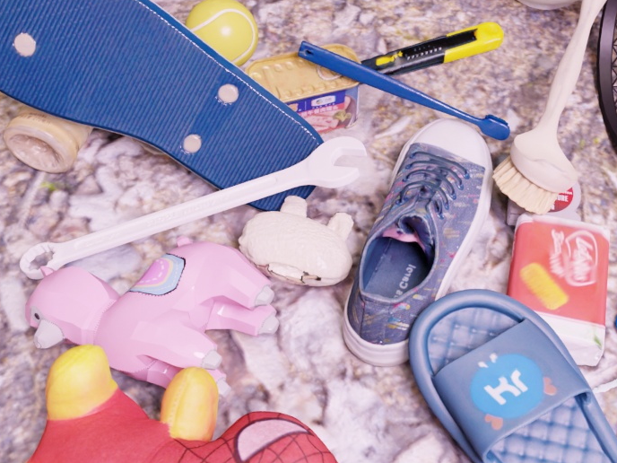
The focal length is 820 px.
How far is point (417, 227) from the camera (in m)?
0.603
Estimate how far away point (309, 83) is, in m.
0.691
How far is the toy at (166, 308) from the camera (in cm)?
58.3
